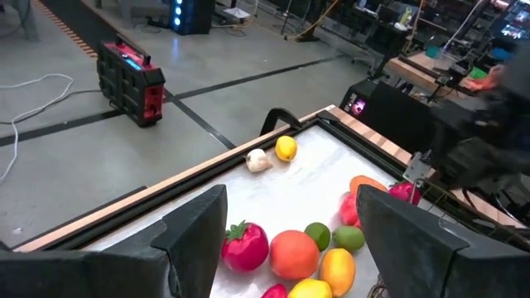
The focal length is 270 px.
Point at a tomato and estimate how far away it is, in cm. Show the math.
Location: (245, 244)
Edges: (238, 272), (253, 223)
Apparent size = sqrt((253 - 238)^2 + (272 - 223)^2) = 51 px
Real size: about 7.0 cm
Depth = focal length * real size / apparent size = 270 * 7.0 / 51 = 37.1 cm
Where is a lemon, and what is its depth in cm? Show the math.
Location: (286, 143)
Edges: (286, 136), (286, 161)
Apparent size = 161 - 136 = 25 px
Real size: about 5.9 cm
Depth = focal length * real size / apparent size = 270 * 5.9 / 25 = 63.7 cm
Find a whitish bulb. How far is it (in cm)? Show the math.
Location: (258, 162)
Edges: (252, 150), (261, 169)
Apparent size = sqrt((261 - 252)^2 + (169 - 150)^2) = 21 px
Real size: about 4.6 cm
Depth = focal length * real size / apparent size = 270 * 4.6 / 21 = 59.1 cm
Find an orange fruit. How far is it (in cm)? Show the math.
Location: (295, 253)
Edges: (270, 254), (319, 254)
Apparent size = 319 - 270 = 49 px
Real size: about 7.6 cm
Depth = focal length * real size / apparent size = 270 * 7.6 / 49 = 41.9 cm
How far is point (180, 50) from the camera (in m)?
3.153
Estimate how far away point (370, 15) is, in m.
4.124
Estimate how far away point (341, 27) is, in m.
5.162
